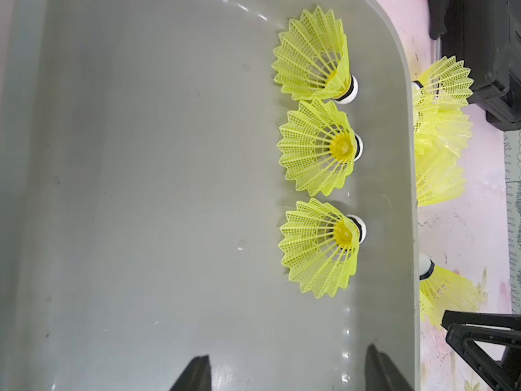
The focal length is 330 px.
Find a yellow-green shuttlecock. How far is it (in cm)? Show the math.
Pixel: (311, 65)
Edge pixels: (273, 68), (347, 50)
Size in pixels = sqrt((347 - 273)^2 + (68 - 50)^2) = 76 px
True size ≈ 5.8 cm
Depth = focal length * true size / size in pixels = 330 * 5.8 / 76 = 25.2 cm
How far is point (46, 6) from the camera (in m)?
0.116
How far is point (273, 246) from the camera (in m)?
0.246
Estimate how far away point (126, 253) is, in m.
0.182
